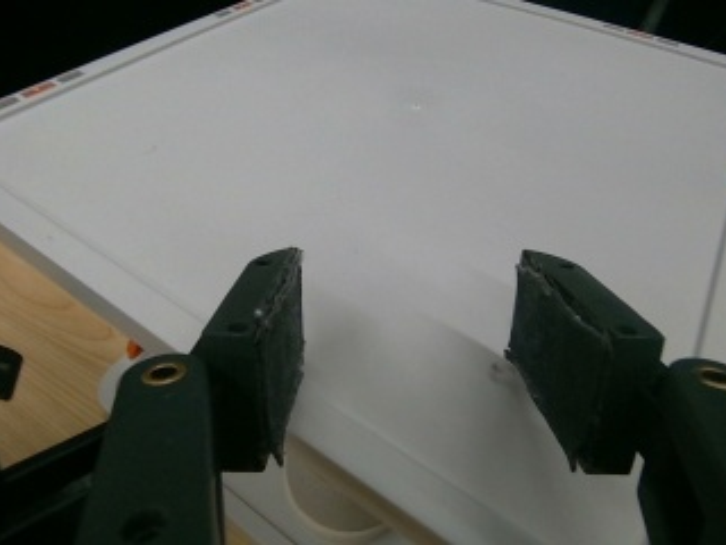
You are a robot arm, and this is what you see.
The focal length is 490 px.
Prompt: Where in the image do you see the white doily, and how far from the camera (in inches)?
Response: The camera can't see the white doily from here.

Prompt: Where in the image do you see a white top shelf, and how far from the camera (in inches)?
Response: (400, 137), 7.2 in

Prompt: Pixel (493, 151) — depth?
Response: ~7.1 in

